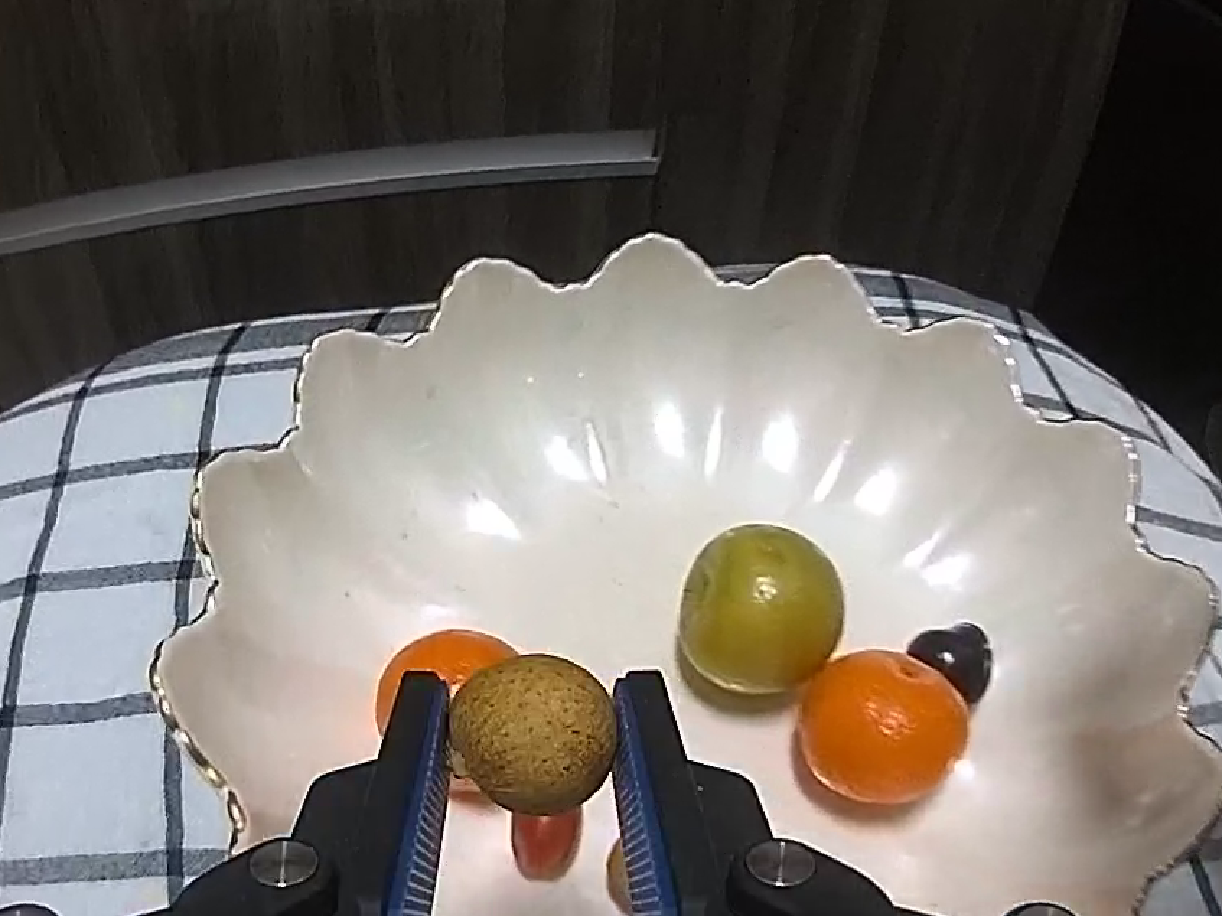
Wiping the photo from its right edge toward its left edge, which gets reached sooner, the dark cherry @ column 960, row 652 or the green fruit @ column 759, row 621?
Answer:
The dark cherry
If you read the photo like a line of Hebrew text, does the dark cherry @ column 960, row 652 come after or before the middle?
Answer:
Before
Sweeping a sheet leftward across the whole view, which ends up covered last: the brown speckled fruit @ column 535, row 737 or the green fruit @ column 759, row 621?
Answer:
The brown speckled fruit
